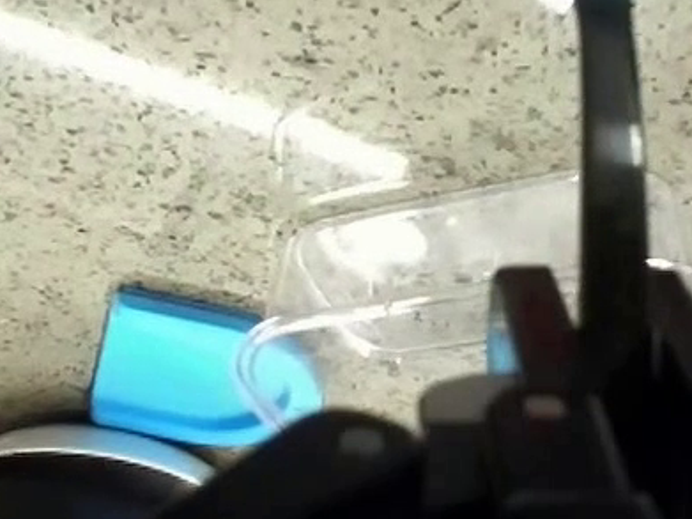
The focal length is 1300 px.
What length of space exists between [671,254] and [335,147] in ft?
0.461

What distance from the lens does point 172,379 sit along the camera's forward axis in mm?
621

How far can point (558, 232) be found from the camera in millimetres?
514

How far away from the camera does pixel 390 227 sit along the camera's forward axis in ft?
1.714

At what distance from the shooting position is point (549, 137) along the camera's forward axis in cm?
47.5

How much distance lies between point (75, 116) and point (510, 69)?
0.532 feet

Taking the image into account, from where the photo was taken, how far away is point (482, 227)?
0.517 metres

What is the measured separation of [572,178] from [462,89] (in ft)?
0.193

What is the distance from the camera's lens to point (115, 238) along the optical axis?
54.4 centimetres

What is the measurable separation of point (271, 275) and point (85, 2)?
0.160 meters

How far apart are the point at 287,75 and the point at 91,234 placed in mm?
133

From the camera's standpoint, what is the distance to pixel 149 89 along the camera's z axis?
47.0 cm

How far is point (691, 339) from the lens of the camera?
0.152m

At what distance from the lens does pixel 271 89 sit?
46.5 cm

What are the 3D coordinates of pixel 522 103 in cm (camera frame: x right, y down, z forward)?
(6.3, -5.6, 46.0)

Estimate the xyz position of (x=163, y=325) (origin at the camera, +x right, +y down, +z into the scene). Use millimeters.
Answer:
(-81, 29, 579)

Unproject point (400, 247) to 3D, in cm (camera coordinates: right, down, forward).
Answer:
(2.3, -0.5, 53.3)
